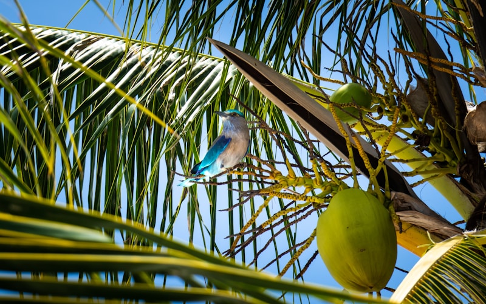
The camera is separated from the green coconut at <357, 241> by 1.82 metres.
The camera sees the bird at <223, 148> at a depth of 2.32 metres.
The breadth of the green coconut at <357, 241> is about 0.17 metres.
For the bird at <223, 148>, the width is 0.09 metres.
